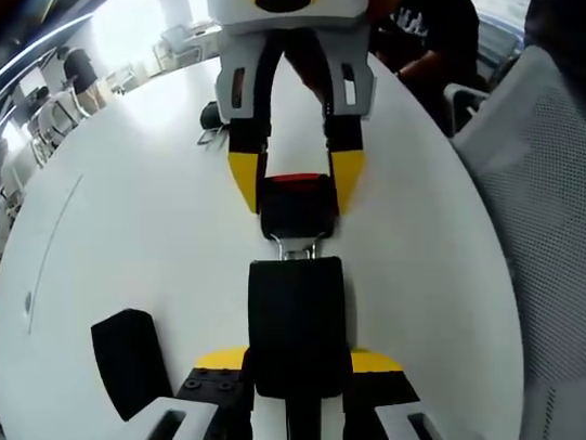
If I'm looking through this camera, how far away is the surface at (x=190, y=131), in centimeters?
Around 27.0cm.

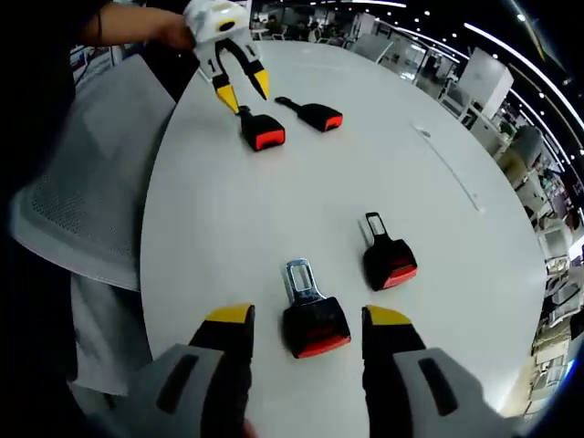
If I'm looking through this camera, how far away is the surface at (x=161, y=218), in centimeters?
Around 19.2cm.

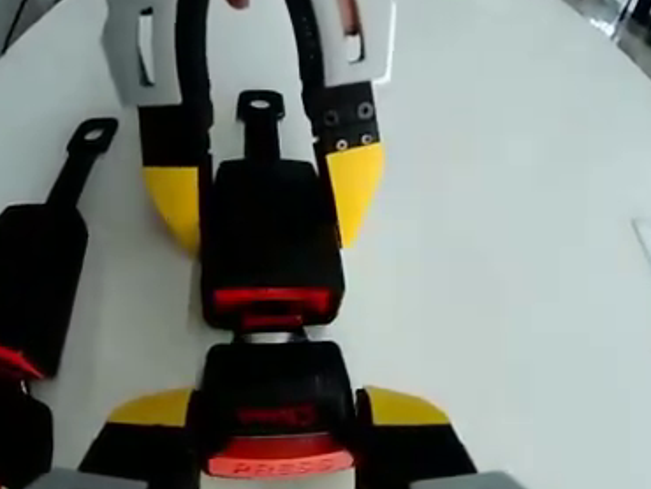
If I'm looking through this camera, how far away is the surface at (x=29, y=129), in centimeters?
Around 18.4cm.

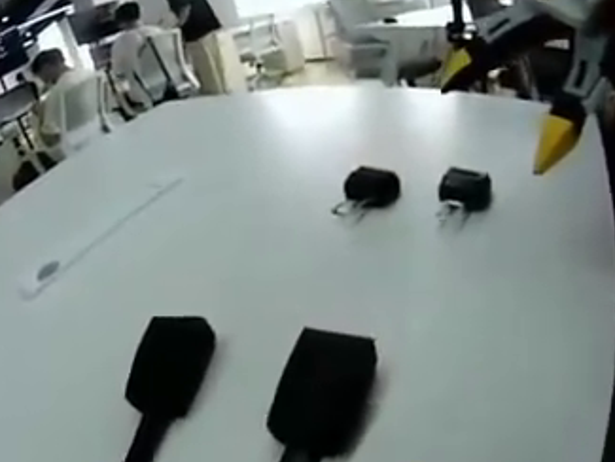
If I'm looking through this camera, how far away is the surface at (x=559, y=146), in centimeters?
Around 25.7cm.

